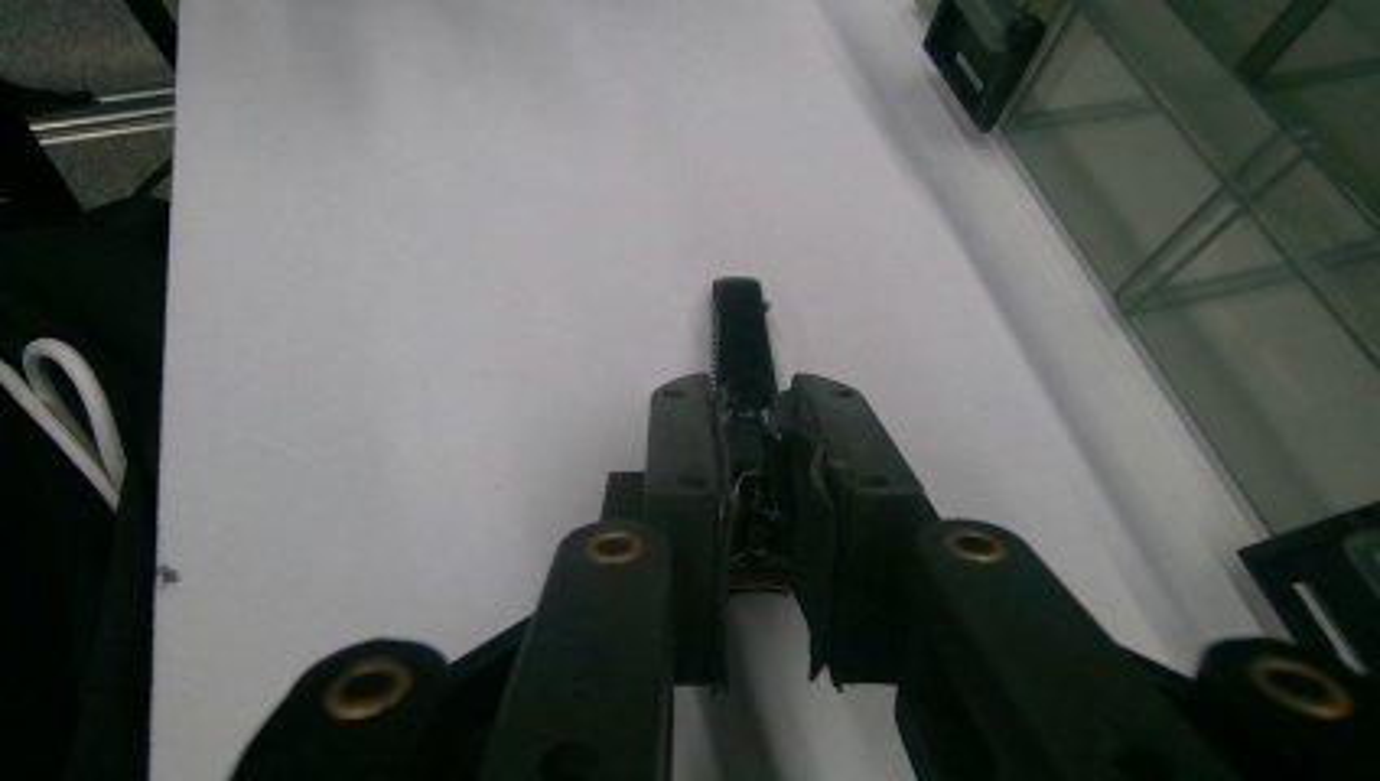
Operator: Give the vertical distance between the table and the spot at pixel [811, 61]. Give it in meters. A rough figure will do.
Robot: 0.00
